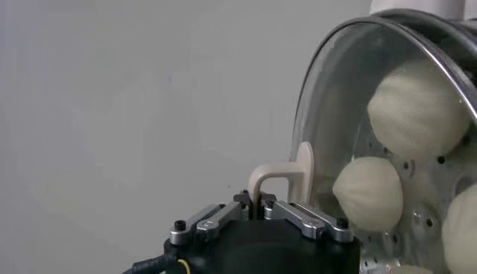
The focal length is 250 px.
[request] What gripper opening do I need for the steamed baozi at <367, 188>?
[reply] About 0.064 m.
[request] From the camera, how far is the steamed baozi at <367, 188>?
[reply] About 0.235 m.
